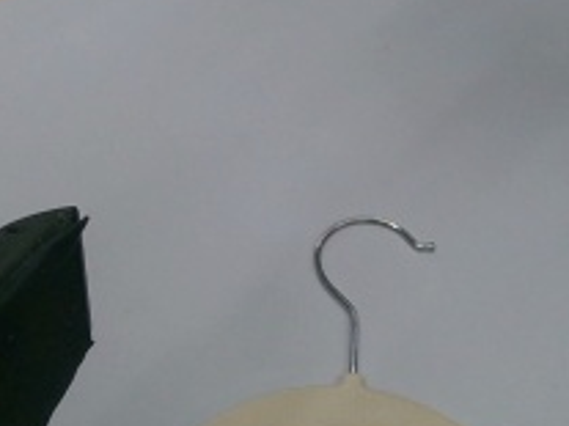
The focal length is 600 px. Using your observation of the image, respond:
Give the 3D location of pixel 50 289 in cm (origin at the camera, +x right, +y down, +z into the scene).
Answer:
(-3.2, 1.0, 8.0)

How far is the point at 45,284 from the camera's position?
0.079 meters

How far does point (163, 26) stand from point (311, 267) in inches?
7.76

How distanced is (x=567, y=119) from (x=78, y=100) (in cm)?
26.3

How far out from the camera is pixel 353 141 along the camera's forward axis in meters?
0.306

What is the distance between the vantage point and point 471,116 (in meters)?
0.320

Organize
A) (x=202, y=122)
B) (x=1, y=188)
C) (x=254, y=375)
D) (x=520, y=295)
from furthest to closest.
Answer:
1. (x=202, y=122)
2. (x=1, y=188)
3. (x=520, y=295)
4. (x=254, y=375)

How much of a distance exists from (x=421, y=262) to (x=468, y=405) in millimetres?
63

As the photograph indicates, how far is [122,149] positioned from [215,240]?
0.075 meters

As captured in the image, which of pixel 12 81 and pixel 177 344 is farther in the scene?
pixel 12 81

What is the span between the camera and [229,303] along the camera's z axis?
24.6 centimetres

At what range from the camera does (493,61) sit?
351 millimetres

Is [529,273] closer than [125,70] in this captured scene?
Yes

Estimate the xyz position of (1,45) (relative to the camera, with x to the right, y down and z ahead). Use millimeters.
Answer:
(-170, -100, 351)

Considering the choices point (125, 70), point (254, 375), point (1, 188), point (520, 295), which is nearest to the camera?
point (254, 375)

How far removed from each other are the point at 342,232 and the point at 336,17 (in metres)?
0.169

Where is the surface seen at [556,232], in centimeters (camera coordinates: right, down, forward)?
(12.3, 0.9, 27.2)

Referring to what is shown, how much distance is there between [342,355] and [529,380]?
0.071 m

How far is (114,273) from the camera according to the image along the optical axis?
25.3cm

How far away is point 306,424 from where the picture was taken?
213 mm

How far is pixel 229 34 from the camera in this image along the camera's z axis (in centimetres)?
36.2

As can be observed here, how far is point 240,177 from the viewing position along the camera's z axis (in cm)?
28.9

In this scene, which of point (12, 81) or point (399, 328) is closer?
point (399, 328)
